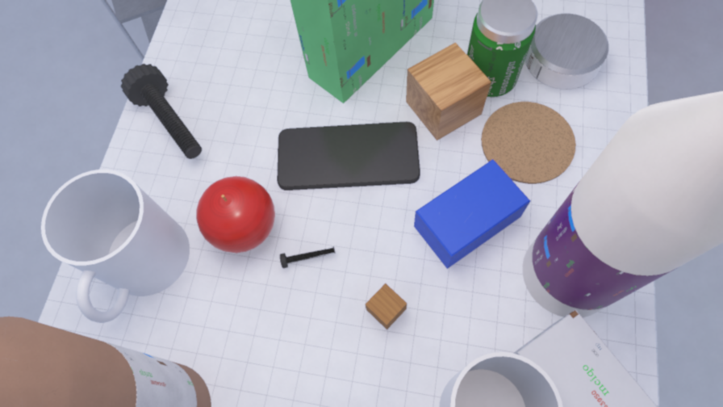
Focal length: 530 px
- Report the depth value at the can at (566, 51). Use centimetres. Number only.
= 58
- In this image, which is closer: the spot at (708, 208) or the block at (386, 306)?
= spot at (708, 208)
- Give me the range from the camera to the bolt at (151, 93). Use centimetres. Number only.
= 59
